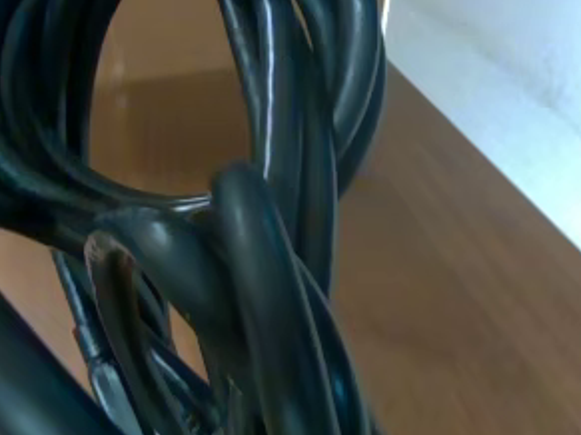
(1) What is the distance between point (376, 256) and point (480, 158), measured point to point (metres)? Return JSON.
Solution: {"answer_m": 0.251}
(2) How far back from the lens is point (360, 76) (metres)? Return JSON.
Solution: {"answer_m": 0.093}
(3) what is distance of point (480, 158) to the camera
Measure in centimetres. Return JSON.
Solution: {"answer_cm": 83.6}
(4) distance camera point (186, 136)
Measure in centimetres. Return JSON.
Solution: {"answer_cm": 84.2}
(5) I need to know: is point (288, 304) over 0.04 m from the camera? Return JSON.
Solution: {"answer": true}
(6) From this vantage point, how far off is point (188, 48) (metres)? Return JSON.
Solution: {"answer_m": 0.955}
